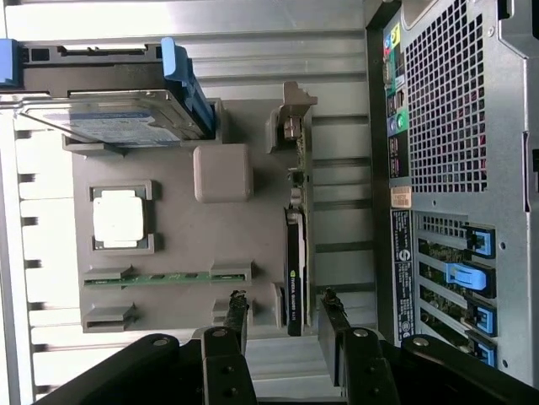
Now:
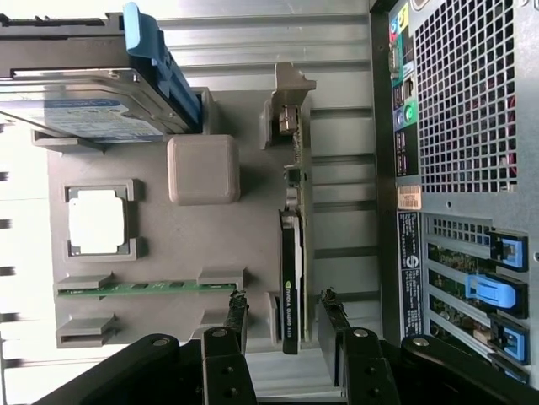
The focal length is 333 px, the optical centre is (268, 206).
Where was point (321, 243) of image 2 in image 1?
[321, 238]
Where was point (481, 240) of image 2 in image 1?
[462, 234]
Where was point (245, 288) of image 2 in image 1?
[253, 279]
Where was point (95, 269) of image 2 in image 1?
[117, 262]
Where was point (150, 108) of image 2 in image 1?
[174, 119]
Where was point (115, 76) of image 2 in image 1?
[151, 95]
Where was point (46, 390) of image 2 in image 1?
[71, 372]
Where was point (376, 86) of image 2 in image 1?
[372, 96]
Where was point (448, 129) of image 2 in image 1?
[433, 137]
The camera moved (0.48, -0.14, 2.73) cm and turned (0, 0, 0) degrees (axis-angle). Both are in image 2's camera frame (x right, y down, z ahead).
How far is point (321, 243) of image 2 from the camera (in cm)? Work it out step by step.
In image 1: (321, 238)
Lens distortion: small
Corrected for the turn = (321, 238) rotated by (0, 0, 0) degrees = (321, 238)
Shift in y = 238 − 243 = -5 px, too small to triangulate
Depth ≈ 28.6 cm
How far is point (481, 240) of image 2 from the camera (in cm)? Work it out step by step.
In image 1: (462, 234)
Lens distortion: small
Corrected for the turn = (462, 234) rotated by (0, 0, 0) degrees = (462, 234)
Shift in x = 462 − 481 = -19 px
Pixels from centre = 462 − 268 = 194 px
Depth = (focal length × move right − pixels from centre × move ahead) / shift = (333 × 0.48 − 194 × 2.73) / (-19) = (159.84 − 529.62) / (-19) = -369.78 / (-19) = 19.5 cm
